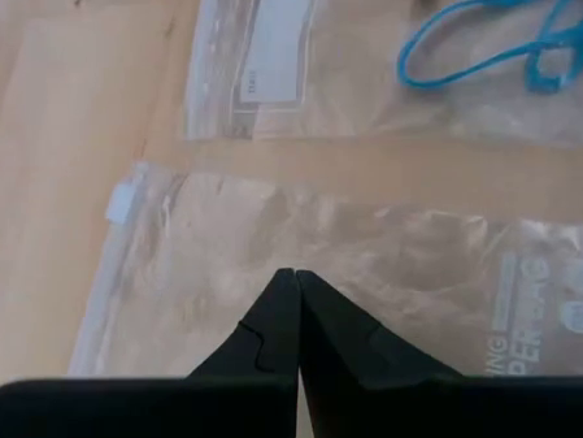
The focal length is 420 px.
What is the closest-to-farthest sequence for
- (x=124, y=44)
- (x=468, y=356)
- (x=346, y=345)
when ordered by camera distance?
(x=346, y=345) → (x=468, y=356) → (x=124, y=44)

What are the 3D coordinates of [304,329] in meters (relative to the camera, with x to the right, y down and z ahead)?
(0.002, 0.022, 0.083)

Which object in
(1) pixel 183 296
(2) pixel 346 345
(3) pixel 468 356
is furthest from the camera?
(1) pixel 183 296

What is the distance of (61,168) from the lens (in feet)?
0.549

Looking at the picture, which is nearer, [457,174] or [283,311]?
[283,311]

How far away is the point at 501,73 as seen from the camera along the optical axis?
134 mm

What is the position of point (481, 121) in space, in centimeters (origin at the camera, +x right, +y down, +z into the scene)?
(5.7, -3.0, 13.2)

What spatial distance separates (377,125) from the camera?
5.50 inches

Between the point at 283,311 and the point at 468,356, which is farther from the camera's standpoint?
the point at 468,356

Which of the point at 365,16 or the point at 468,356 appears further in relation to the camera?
the point at 365,16

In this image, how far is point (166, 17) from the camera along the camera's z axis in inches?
6.75

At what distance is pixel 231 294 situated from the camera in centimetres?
13.8

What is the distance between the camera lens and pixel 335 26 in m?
0.152

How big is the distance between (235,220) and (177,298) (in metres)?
0.034

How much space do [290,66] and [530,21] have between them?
77 mm

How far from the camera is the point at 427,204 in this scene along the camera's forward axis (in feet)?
0.428

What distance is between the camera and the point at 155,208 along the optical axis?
0.499 feet

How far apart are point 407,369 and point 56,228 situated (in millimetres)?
150

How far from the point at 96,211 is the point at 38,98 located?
68 millimetres

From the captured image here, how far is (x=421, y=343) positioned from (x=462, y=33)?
0.099m

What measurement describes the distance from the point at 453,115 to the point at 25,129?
0.572 feet

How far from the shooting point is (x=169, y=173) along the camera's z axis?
0.154 m

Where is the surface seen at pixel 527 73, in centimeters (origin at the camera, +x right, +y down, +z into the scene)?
(7.1, -4.4, 13.2)
